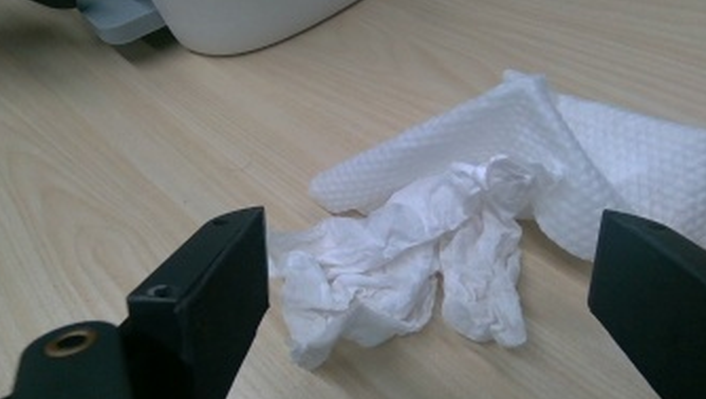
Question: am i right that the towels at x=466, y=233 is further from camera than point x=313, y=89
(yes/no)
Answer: no

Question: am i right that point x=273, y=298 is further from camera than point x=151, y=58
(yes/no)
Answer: no

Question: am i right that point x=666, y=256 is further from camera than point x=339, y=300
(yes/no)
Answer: no

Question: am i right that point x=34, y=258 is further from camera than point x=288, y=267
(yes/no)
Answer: yes

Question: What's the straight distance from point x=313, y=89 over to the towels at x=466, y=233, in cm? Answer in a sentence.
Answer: The vector from point x=313, y=89 to the towels at x=466, y=233 has a length of 12.3 cm.

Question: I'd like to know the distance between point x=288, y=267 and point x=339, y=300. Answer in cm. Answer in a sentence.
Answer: The Euclidean distance from point x=288, y=267 to point x=339, y=300 measures 2.2 cm.

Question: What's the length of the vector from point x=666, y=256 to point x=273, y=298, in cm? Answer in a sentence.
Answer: The estimated distance from point x=273, y=298 to point x=666, y=256 is 13.5 cm.

